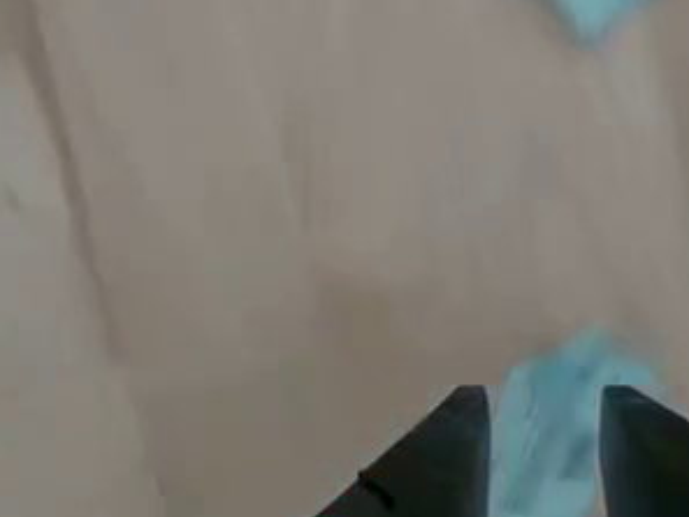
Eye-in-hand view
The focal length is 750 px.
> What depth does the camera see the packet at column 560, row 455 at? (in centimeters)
Close to 16.5 centimeters.
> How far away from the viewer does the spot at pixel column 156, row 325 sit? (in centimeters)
The depth is 17.3 centimeters.
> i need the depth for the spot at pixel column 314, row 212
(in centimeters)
It's about 17.3 centimeters away.
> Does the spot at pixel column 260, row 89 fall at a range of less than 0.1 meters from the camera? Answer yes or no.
no
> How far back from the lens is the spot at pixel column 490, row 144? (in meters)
Maybe 0.173 meters.
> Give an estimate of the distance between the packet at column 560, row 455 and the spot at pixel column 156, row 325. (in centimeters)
9.5 centimeters or so.
